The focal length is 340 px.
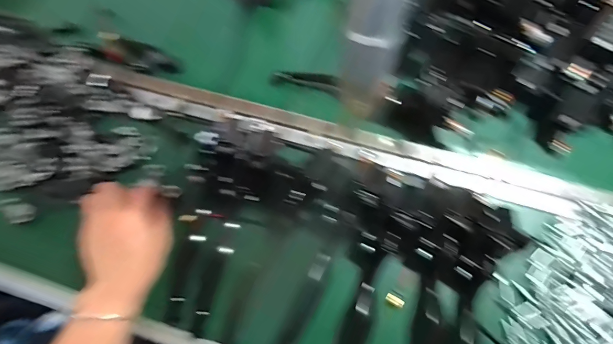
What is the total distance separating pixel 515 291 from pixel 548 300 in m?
0.035

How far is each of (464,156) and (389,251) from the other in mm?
159

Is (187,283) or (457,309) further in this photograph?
(187,283)

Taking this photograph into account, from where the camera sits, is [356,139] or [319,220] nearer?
[319,220]

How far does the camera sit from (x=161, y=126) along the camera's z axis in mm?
476

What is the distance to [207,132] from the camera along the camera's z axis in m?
0.459

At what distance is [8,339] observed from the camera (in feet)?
1.931

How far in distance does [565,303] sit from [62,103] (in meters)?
0.669

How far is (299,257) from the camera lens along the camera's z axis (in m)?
0.385

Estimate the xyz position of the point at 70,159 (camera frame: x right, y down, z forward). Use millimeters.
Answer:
(-302, -15, 457)

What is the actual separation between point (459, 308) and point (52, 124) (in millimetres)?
552

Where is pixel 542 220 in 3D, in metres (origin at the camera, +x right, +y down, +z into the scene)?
(0.277, 0.058, 0.384)

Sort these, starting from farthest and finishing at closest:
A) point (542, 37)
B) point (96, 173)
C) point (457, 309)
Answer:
point (96, 173) > point (542, 37) > point (457, 309)

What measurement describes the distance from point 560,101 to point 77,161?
24.00 inches

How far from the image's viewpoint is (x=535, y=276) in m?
0.364

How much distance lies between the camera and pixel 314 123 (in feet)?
1.438

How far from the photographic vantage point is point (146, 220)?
0.388 m

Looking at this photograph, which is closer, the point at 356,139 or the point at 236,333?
the point at 236,333

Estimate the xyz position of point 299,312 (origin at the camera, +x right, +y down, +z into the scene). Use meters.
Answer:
(-0.007, 0.154, 0.369)

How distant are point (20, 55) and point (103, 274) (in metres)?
0.391

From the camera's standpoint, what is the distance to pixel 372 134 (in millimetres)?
432

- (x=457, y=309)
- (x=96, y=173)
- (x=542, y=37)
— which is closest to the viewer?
(x=457, y=309)

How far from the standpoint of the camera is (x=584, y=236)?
1.204 ft
